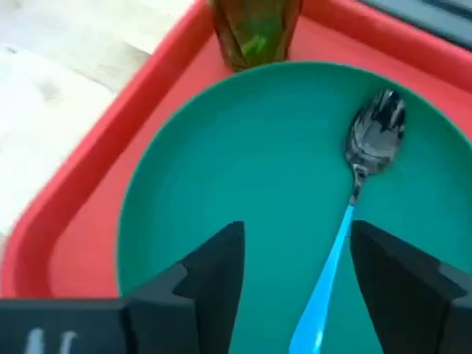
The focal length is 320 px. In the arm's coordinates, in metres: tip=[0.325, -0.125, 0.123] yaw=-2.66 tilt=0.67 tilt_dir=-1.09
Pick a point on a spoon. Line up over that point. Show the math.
Spoon: pixel (377, 128)
Where the gripper would land: (281, 257)
Error right in the image ≈ 0.074 m
Error up in the image ≈ 0.094 m
Image right, in the arm's axes = (cos(yaw), sin(yaw)) = (cos(-2.66), sin(-2.66)) = (-0.886, -0.463)
Image up, in the arm's axes = (-sin(yaw), cos(yaw)) = (0.463, -0.886)
Move = error right · image right + error up · image up = 0.074 · (-0.886, -0.463) + 0.094 · (0.463, -0.886) = (-0.022, -0.118) m
Target = tip + move = (0.325, -0.125) + (-0.022, -0.118) = (0.303, -0.243) m
Length of the move = √((-0.022)² + (-0.118)²) = 0.120 m
Lined up before the move (within 0.02 m)? 0.120 ≥ 0.02, so no
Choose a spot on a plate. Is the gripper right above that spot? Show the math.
Plate: pixel (243, 160)
Where the gripper would land: (281, 257)
Error right in the image ≈ -0.029 m
Error up in the image ≈ 0.075 m
Image right, in the arm's axes = (cos(yaw), sin(yaw)) = (cos(-2.66), sin(-2.66)) = (-0.886, -0.463)
Image up, in the arm's axes = (-sin(yaw), cos(yaw)) = (0.463, -0.886)
Move = error right · image right + error up · image up = -0.029 · (-0.886, -0.463) + 0.075 · (0.463, -0.886) = (0.060, -0.053) m
Target = tip + move = (0.325, -0.125) + (0.060, -0.053) = (0.385, -0.178) m
Length of the move = √(0.060² + (-0.053)²) = 0.080 m
Lined up (within 0.02 m)? 0.080 ≥ 0.02, so no
